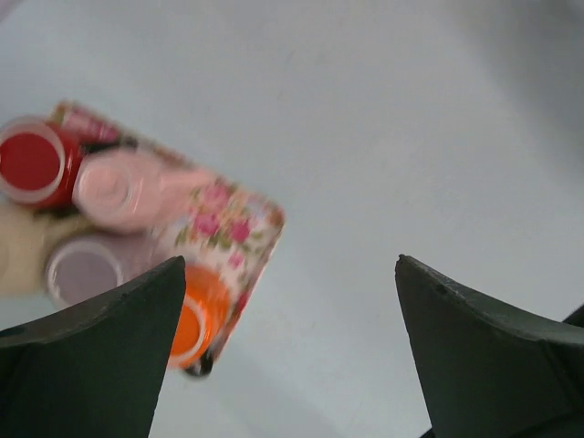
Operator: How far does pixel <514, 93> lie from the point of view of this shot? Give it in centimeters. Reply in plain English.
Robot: The depth of pixel <514, 93> is 41.0cm.
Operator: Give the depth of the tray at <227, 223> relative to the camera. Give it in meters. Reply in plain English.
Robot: The estimated depth of the tray at <227, 223> from the camera is 0.418m.
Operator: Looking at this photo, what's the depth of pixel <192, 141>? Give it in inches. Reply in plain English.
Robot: In this image, the depth of pixel <192, 141> is roughly 16.3in.
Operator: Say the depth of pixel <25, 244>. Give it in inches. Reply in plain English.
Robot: From the lens, pixel <25, 244> is about 13.2in away.
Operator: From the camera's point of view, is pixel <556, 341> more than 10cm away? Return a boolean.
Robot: False
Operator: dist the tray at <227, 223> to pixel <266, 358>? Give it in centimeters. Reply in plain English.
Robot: The distance of the tray at <227, 223> from pixel <266, 358> is about 17.0cm.
